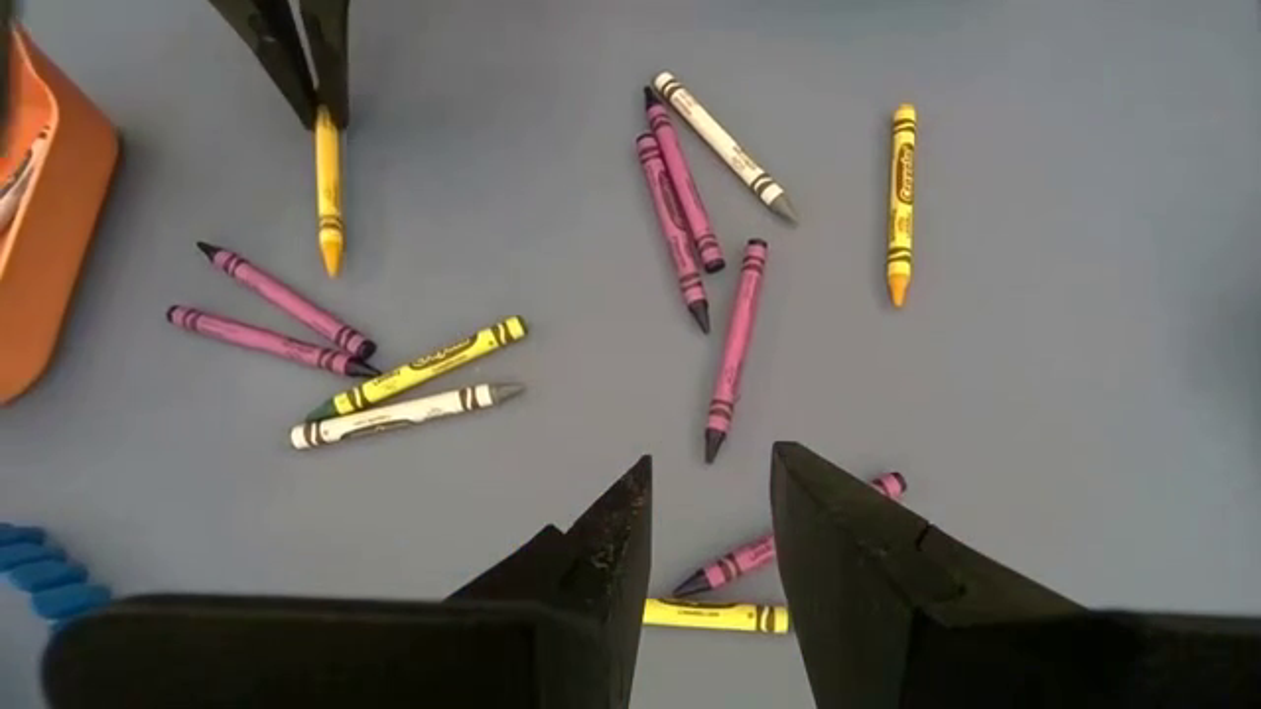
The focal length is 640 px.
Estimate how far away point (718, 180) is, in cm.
27.3
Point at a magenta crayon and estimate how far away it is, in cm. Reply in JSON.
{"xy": [659, 117], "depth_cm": 27.5}
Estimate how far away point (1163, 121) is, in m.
0.28
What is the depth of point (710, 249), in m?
0.26
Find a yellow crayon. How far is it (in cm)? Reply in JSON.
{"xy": [899, 255], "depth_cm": 25.2}
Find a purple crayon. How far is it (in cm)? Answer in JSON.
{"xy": [190, 318], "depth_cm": 25.4}
